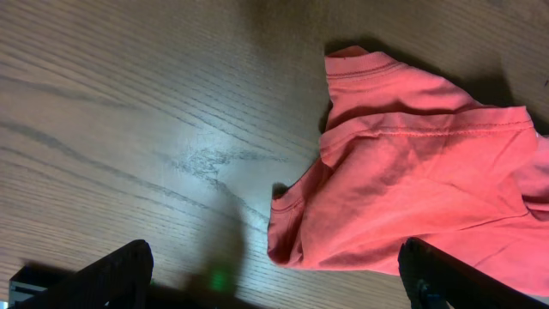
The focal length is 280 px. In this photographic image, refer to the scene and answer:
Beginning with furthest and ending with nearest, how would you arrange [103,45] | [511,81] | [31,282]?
[31,282] → [511,81] → [103,45]

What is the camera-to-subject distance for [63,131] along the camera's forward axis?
0.815 ft

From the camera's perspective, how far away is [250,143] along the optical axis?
0.852ft

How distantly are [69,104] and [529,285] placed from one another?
1.701ft

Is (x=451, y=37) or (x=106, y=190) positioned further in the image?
(x=106, y=190)

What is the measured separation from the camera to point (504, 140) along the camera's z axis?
0.773 ft

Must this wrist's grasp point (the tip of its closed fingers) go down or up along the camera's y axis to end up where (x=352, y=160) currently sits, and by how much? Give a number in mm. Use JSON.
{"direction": "up", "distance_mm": 28}

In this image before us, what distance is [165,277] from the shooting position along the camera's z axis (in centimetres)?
30.9

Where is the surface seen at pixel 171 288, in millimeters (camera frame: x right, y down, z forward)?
(-119, 152, 314)

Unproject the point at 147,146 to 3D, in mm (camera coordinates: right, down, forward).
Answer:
(-119, -8, 256)

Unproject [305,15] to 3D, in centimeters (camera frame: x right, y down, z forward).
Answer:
(2.4, -11.3, 22.4)

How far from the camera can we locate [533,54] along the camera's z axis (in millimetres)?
242

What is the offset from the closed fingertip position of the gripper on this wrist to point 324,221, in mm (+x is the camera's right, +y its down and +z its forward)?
(46, 27, 163)

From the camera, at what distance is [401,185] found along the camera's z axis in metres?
0.246

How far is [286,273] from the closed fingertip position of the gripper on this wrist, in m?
0.240

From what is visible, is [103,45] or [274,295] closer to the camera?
[103,45]

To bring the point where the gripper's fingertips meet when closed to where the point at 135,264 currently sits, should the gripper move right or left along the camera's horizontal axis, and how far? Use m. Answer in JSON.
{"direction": "left", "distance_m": 0.042}

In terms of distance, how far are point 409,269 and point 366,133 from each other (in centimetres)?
16.8

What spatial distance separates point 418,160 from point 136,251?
0.230 metres

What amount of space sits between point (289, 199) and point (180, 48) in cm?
16.8

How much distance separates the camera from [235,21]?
223 millimetres

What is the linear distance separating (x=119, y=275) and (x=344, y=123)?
0.207 meters

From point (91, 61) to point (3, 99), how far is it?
0.086 metres

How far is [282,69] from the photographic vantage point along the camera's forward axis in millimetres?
238

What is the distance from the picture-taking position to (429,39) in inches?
9.23

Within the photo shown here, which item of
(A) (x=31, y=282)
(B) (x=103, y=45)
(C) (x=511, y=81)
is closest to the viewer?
(B) (x=103, y=45)

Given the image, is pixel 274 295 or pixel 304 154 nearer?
pixel 304 154
